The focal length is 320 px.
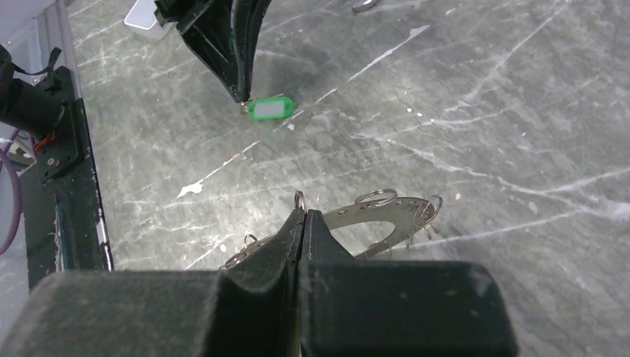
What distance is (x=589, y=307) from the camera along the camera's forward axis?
0.714 ft

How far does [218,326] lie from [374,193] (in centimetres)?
26.4

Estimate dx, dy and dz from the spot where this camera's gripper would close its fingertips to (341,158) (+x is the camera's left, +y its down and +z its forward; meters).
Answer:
(-0.026, -0.036, 0.163)

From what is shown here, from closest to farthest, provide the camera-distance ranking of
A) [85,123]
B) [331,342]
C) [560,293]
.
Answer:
1. [331,342]
2. [560,293]
3. [85,123]

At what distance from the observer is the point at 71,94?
0.488 m

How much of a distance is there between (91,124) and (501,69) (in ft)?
1.710

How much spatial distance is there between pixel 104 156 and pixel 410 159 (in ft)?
1.290

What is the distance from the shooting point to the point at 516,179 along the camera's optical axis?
257mm

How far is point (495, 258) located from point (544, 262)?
0.104 ft

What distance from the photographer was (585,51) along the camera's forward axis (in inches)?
10.69

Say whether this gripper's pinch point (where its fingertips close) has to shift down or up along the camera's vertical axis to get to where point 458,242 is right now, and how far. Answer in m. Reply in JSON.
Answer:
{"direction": "down", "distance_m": 0.033}

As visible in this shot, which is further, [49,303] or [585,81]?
[585,81]

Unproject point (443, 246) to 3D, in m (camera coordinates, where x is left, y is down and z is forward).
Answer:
(-0.098, 0.056, 0.259)

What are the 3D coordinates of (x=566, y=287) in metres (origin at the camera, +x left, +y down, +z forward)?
(-0.173, 0.078, 0.225)

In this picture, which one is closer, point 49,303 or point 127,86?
point 49,303

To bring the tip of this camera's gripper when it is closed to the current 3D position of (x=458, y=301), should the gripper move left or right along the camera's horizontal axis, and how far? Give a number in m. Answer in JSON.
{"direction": "right", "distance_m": 0.019}

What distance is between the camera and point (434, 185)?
0.276m

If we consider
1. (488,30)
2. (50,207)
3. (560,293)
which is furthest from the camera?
(50,207)

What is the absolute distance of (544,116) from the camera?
0.266m

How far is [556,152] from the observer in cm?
25.4

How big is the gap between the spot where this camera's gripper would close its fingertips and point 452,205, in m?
0.164

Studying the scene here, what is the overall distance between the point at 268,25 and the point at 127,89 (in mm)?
226

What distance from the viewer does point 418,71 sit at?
31.6cm

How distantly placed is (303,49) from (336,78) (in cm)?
6.3

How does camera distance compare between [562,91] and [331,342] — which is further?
[562,91]

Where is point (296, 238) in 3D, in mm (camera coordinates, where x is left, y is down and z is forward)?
(8, 20, 105)

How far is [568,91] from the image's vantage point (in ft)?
0.872
